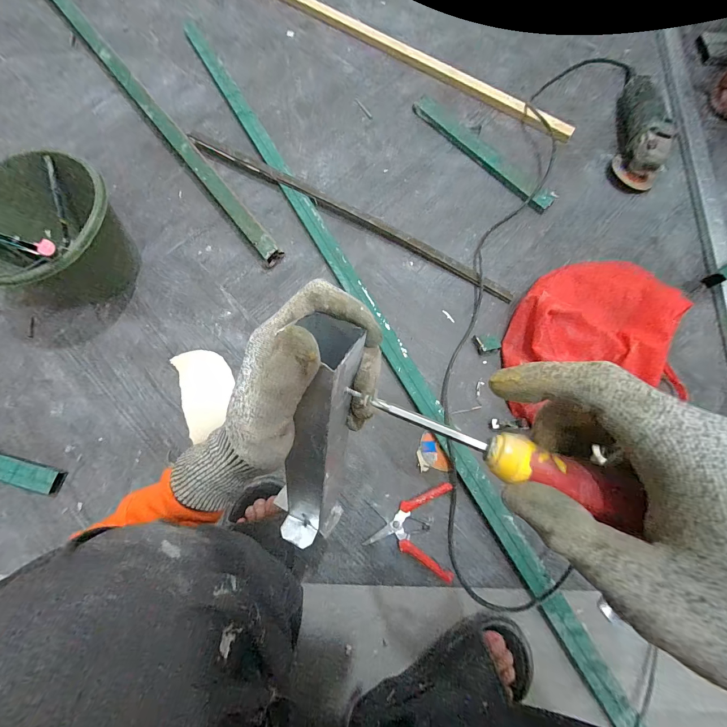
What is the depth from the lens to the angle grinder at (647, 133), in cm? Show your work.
Edges: (648, 76), (637, 192)
Physical size across the line of sight ≈ 25.5 cm
Size in pixels = sqrt((648 - 637)^2 + (192 - 76)^2) = 117 px
Focal length ≈ 320 px
Depth = focal length * physical size / size in pixels = 320 * 25.5 / 117 = 69.7 cm
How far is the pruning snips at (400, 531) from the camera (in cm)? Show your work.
Edges: (447, 482), (447, 584)
Physical size across the line of sight ≈ 16.8 cm
Size in pixels = 584 - 482 = 102 px
Depth = focal length * physical size / size in pixels = 320 * 16.8 / 102 = 52.7 cm
